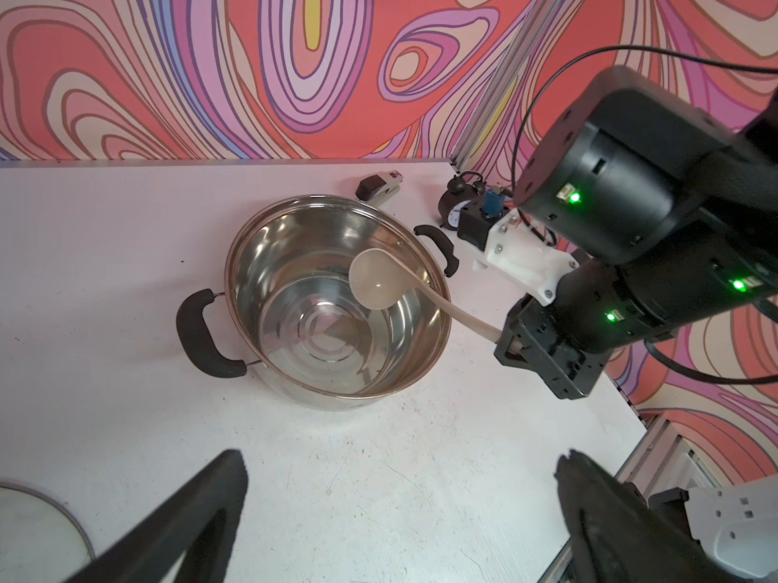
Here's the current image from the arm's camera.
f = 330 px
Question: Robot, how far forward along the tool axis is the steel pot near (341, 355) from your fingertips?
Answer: 29.8 centimeters

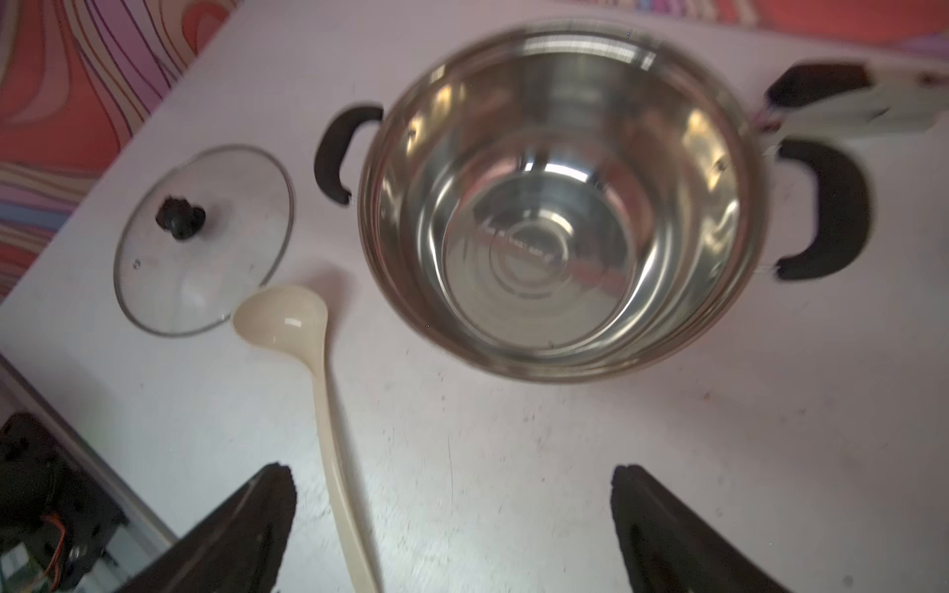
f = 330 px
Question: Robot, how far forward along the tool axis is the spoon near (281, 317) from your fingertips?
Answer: 24.9 centimeters

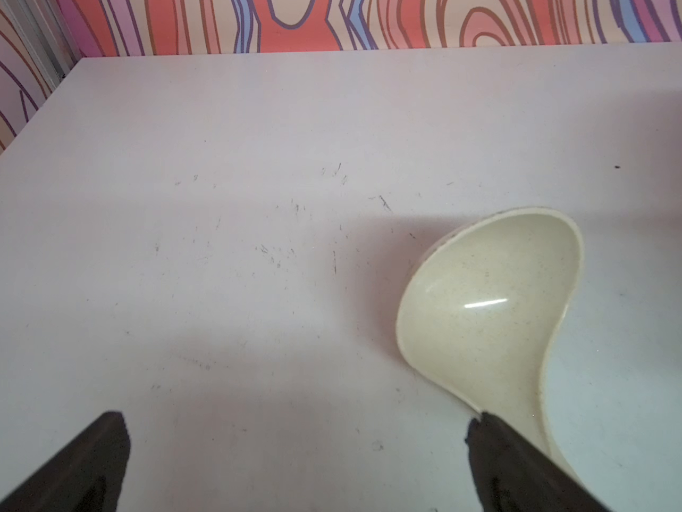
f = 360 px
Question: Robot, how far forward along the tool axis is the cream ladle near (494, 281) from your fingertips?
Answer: 8.6 centimeters

